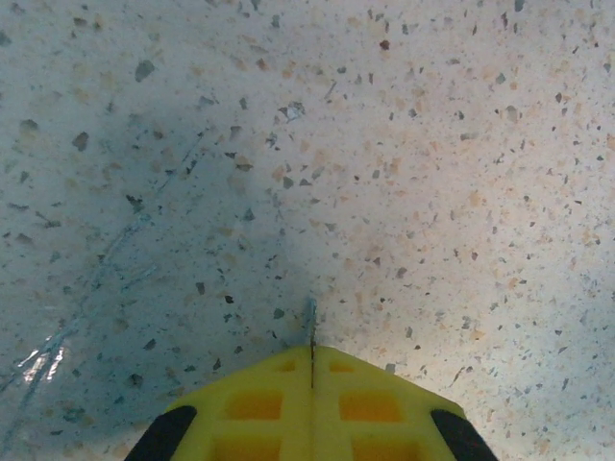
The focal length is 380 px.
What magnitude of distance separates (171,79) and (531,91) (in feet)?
0.31

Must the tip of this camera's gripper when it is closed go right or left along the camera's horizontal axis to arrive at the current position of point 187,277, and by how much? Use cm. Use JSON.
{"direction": "left", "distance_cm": 2.8}

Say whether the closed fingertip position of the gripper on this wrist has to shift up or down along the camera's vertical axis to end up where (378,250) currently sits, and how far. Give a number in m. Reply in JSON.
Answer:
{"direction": "up", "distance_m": 0.029}

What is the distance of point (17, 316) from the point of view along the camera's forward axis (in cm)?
7.6

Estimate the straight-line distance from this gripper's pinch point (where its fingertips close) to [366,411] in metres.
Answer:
0.02

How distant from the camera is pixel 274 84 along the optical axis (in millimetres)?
83

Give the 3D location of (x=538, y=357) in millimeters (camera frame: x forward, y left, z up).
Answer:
(124, -78, -43)

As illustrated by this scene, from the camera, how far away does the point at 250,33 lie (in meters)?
0.08

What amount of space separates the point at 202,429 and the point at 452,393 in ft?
0.28

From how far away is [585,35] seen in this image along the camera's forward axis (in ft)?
0.35

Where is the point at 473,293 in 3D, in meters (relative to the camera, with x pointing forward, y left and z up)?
(0.111, -0.049, -0.019)

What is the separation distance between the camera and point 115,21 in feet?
0.23

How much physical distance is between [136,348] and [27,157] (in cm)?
4.6

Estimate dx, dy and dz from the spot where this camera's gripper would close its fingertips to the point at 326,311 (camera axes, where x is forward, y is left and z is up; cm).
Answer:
(0.4, -0.4, 1.3)

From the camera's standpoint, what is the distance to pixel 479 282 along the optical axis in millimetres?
111

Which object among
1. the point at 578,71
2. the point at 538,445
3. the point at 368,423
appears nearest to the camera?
the point at 368,423

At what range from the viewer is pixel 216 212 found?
8.4cm

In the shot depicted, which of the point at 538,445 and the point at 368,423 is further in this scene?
the point at 538,445

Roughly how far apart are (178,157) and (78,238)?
0.03 metres

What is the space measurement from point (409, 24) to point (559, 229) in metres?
0.08

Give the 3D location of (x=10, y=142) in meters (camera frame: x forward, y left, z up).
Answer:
(0.070, 0.056, 0.017)

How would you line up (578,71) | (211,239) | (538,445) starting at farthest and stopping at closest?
1. (538,445)
2. (578,71)
3. (211,239)

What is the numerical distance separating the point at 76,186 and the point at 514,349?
0.431ft

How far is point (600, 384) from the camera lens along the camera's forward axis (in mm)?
137

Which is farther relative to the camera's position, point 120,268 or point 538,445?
point 538,445

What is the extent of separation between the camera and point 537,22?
10.0cm
